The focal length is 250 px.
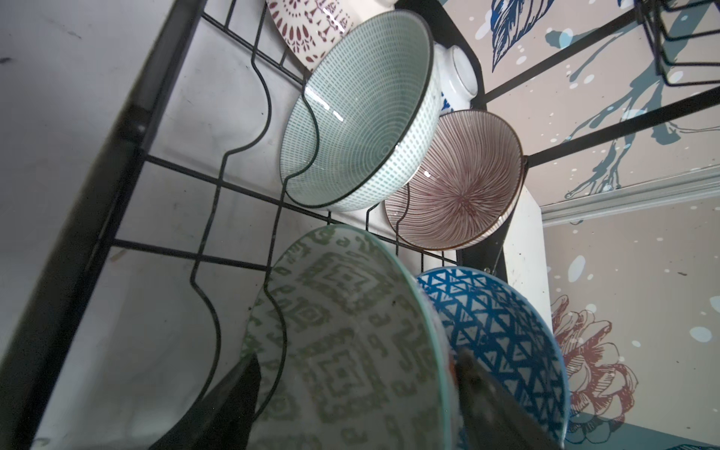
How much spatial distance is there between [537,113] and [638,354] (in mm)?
466

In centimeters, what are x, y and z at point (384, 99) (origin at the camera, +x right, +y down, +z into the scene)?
(1.6, -7.3, 16.2)

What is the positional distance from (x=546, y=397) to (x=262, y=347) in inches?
6.54

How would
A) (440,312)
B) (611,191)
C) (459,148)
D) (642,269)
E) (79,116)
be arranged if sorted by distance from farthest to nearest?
(611,191) > (642,269) > (459,148) > (440,312) > (79,116)

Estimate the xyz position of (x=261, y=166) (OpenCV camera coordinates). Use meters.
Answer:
(-0.067, -0.035, 0.174)

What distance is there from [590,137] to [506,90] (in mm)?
105

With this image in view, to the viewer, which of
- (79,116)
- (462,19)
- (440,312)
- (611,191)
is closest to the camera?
(79,116)

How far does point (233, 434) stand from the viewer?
0.079 m

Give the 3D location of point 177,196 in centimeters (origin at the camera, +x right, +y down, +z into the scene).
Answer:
(-9.9, -1.3, 13.7)

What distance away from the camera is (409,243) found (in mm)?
212

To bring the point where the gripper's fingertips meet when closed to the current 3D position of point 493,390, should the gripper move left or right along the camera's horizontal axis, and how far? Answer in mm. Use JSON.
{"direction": "right", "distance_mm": 39}

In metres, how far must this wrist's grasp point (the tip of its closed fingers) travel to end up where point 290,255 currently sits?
0.065

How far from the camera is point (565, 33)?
0.394 m

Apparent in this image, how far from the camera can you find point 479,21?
0.404 meters

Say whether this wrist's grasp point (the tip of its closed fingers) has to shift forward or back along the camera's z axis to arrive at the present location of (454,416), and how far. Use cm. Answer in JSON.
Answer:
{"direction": "back", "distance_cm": 2.1}

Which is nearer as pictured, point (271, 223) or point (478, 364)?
point (478, 364)

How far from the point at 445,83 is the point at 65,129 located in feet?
0.835

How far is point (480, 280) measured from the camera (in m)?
0.179

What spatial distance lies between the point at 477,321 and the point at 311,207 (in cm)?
16.0

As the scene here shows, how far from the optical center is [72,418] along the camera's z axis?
10.0 cm

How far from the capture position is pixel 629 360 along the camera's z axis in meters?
0.476

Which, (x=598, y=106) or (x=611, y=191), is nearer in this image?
(x=598, y=106)

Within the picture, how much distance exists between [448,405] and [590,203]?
0.782 metres

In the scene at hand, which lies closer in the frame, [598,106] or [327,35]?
[327,35]

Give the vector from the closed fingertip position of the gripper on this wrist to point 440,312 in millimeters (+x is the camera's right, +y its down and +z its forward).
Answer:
(71, 23, 122)

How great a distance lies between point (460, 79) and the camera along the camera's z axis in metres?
0.230

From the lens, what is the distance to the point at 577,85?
44.8 cm
